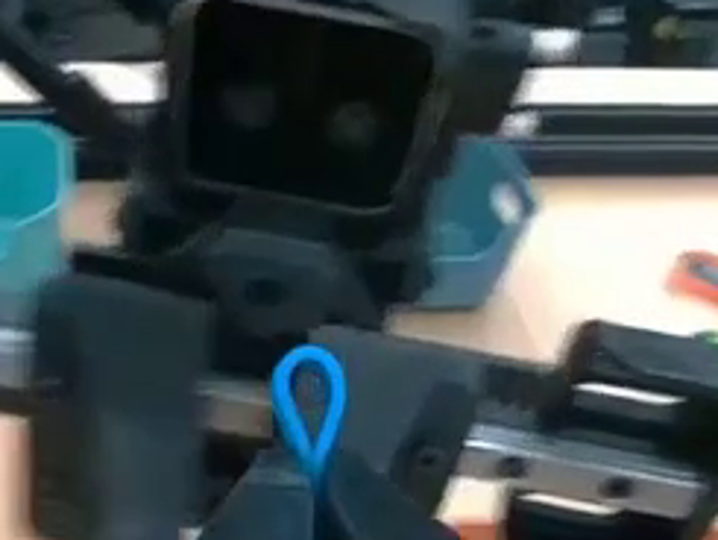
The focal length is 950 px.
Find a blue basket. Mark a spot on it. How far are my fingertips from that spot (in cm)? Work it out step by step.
Where the fingertips would meet: at (320, 488), depth: about 10.9 cm
Blue basket: at (482, 215), depth: about 50.5 cm
Forward = object depth - fingertip depth = 50.5 - 10.9 = 39.6 cm
Right of the fingertips: about 12.4 cm
Down from the fingertips: about -7.7 cm
Total distance = sqrt(forward^2 + right^2 + down^2) = sqrt(39.6^2 + 12.4^2 + (-7.7)^2) = 42.2 cm
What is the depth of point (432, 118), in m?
0.160
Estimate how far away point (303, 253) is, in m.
0.177
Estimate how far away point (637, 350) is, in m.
0.160
